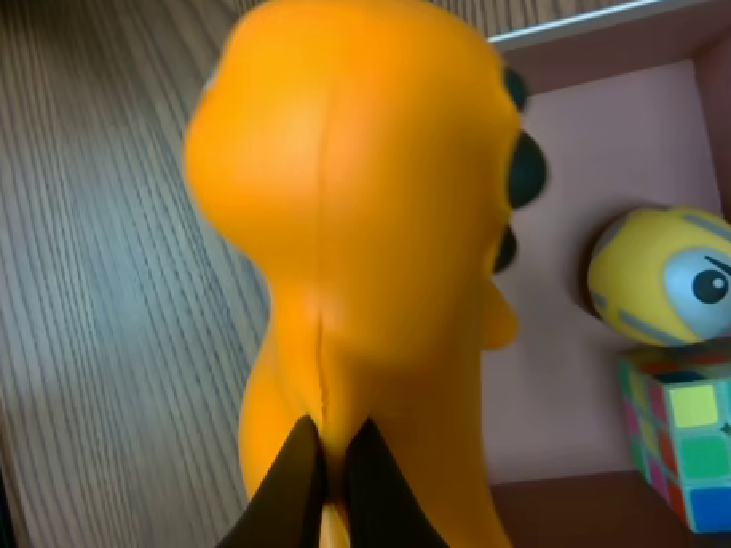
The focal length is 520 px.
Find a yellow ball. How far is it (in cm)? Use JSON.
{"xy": [674, 270], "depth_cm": 18.9}
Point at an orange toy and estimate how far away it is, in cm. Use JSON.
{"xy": [358, 139], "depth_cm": 7.8}
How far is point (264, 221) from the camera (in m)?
0.085
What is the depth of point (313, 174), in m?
0.079
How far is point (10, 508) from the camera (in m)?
0.319
